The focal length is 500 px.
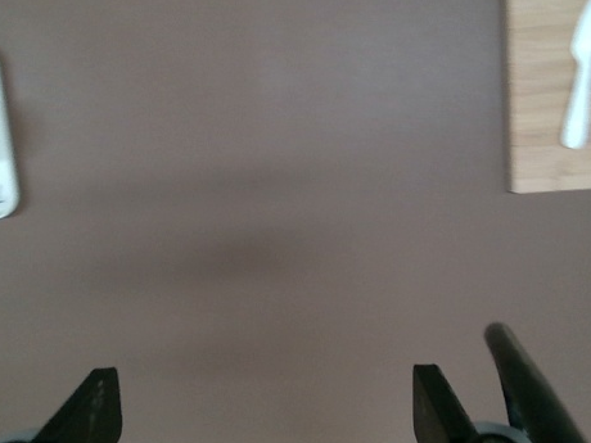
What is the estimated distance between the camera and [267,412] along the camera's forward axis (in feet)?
2.208

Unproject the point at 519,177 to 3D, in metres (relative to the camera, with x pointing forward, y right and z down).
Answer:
(0.574, 0.261, -0.051)

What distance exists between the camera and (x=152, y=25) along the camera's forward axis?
0.573 meters

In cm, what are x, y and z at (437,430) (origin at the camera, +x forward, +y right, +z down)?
(12.4, 3.5, 5.1)

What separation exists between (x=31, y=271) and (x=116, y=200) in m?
0.155

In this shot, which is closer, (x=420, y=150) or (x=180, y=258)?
(x=420, y=150)

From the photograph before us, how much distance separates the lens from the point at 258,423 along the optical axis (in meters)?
0.677

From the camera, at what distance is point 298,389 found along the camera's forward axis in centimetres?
66.2

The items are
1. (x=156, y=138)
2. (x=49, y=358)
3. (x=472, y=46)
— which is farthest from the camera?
(x=49, y=358)

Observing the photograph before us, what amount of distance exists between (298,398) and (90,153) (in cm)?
41.2

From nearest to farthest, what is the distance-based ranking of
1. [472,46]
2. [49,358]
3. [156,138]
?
1. [472,46]
2. [156,138]
3. [49,358]

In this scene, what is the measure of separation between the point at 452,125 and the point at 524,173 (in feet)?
0.331

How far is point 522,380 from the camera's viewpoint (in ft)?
0.427

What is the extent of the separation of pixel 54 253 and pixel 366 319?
1.346 ft

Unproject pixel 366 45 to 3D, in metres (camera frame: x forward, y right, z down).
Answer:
(0.561, 0.082, -0.203)

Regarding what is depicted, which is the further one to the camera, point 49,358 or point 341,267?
point 49,358

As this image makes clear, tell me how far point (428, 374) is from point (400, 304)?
497mm

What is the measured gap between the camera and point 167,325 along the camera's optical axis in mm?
657

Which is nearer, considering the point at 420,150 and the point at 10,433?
the point at 420,150

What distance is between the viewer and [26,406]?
700mm

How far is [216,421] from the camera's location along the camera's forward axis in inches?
26.85

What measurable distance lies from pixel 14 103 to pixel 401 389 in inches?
23.91

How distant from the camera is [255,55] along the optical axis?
57.3 centimetres
